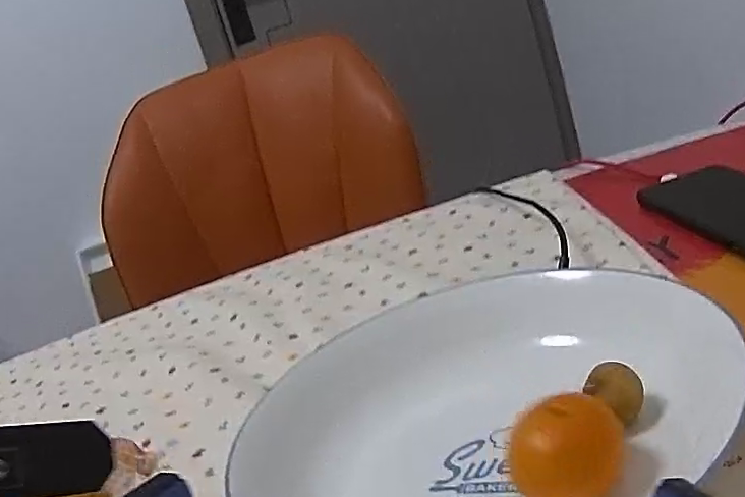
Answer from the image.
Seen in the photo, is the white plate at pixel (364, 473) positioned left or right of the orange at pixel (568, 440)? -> left
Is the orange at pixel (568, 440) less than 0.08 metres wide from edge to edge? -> yes
